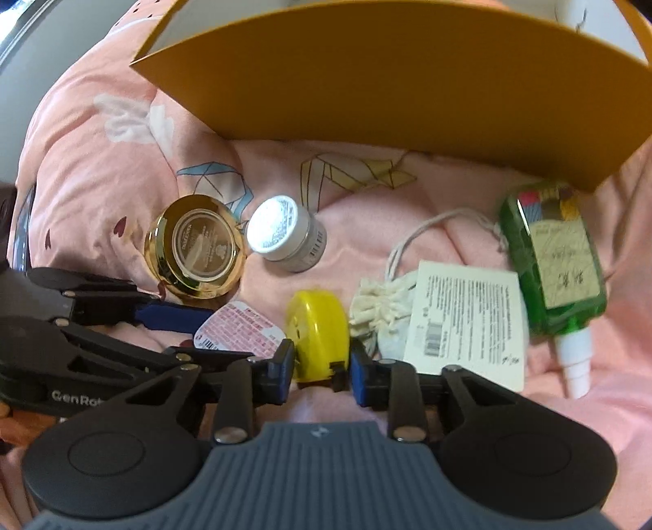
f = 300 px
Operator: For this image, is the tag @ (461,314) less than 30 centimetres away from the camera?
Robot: yes
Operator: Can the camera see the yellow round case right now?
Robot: yes
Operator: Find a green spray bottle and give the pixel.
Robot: (550,253)
